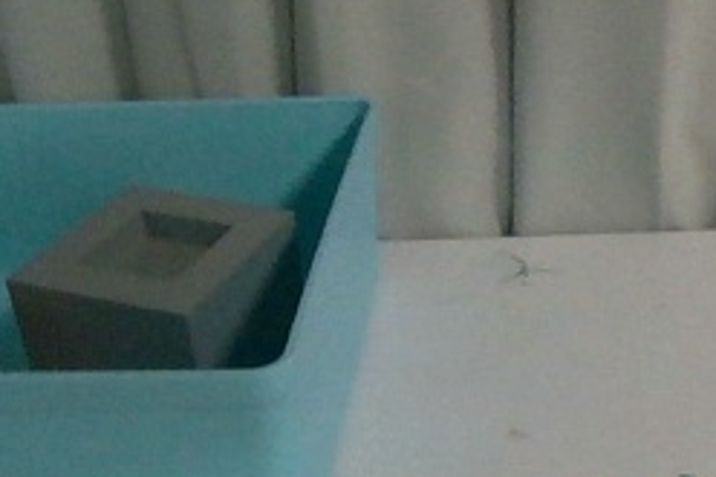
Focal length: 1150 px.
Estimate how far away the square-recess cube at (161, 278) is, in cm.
47.5
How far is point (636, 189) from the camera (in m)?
0.658
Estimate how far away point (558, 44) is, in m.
0.597
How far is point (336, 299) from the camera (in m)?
0.492
